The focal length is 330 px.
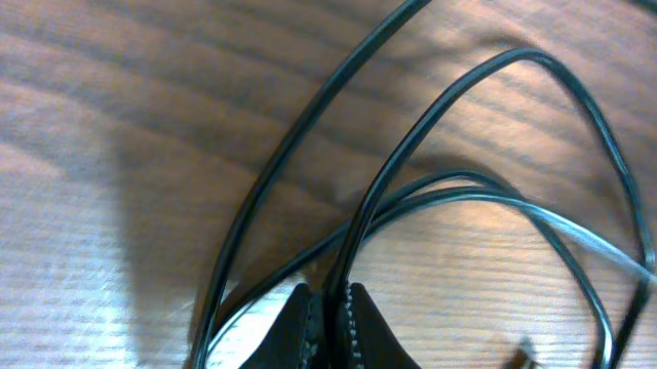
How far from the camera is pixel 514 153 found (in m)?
0.124

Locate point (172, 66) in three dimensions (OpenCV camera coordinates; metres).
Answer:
(-0.043, -0.033, 0.090)

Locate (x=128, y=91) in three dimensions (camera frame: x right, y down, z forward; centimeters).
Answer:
(-5.4, -2.5, 8.8)

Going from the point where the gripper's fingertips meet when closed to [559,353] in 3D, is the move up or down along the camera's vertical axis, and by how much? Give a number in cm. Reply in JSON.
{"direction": "down", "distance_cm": 4.0}

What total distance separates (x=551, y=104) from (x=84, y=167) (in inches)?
6.16

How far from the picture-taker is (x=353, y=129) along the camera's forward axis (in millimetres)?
106

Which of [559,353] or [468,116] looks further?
[559,353]

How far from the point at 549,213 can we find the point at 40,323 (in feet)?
0.569

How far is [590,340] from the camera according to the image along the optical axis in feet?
0.486

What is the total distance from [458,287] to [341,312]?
6.0cm

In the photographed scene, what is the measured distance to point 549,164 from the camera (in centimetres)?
12.9

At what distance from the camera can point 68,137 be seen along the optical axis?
86 millimetres

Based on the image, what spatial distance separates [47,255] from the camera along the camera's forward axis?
88mm

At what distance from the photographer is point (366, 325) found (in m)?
0.068

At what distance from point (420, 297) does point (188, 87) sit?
10.3 centimetres

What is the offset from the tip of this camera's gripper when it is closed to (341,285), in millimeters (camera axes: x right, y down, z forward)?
(4, -3, 6)

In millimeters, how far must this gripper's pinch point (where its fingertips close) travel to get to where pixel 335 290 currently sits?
6

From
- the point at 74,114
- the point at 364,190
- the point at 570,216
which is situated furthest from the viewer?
the point at 570,216

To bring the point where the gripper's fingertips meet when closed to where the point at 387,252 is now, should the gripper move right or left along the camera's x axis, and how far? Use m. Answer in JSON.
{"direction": "right", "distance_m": 0.020}

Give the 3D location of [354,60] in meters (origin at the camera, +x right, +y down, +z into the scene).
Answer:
(0.007, -0.039, 0.103)

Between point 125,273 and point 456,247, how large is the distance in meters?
0.108

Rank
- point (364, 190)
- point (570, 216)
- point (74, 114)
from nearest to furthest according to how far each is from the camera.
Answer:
point (74, 114)
point (364, 190)
point (570, 216)

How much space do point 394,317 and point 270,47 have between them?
0.325 feet

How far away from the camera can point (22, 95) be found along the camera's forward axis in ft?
0.270

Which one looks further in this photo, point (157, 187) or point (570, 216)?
point (570, 216)

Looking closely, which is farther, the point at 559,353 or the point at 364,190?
the point at 559,353

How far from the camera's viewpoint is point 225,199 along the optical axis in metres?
0.098
